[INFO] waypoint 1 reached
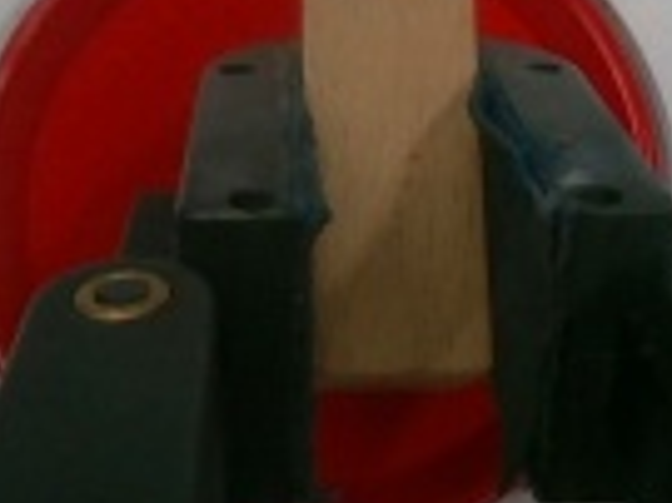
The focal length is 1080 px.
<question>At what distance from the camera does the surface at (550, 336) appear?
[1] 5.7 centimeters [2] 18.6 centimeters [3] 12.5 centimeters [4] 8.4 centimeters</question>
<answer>4</answer>
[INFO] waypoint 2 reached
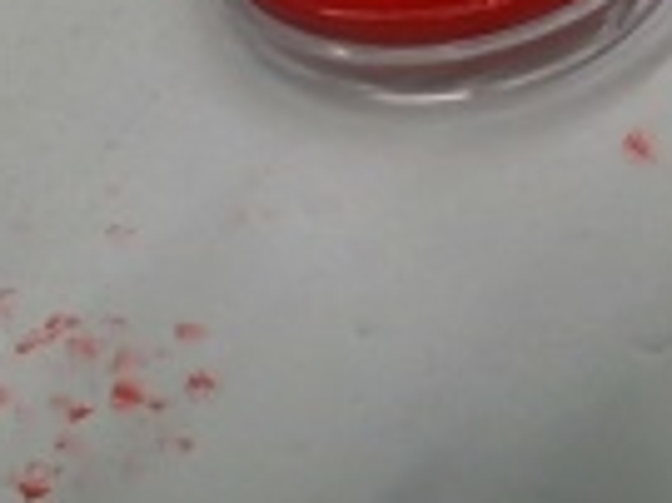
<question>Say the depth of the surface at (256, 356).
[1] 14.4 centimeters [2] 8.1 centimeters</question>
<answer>1</answer>
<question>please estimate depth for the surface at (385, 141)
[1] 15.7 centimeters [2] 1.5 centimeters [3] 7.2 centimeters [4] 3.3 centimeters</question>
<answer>1</answer>
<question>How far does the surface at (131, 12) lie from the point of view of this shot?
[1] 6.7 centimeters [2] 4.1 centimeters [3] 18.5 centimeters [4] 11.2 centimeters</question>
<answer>3</answer>
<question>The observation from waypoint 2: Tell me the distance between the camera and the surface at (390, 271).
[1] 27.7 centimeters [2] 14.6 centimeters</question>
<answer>2</answer>
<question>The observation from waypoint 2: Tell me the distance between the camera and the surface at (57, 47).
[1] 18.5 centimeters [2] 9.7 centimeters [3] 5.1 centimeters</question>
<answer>1</answer>
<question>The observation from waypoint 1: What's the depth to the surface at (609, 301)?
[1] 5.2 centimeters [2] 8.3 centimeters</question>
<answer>2</answer>
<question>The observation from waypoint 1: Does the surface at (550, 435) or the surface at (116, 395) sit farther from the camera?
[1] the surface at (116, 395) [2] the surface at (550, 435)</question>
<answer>2</answer>
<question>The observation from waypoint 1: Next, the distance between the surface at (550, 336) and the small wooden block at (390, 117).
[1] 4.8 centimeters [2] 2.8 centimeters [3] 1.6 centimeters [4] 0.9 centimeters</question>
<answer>2</answer>
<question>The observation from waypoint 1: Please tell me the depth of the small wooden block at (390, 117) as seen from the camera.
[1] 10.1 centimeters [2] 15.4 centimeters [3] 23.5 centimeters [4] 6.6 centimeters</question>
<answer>1</answer>
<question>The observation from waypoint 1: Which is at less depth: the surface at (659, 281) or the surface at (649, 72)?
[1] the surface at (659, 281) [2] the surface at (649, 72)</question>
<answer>1</answer>
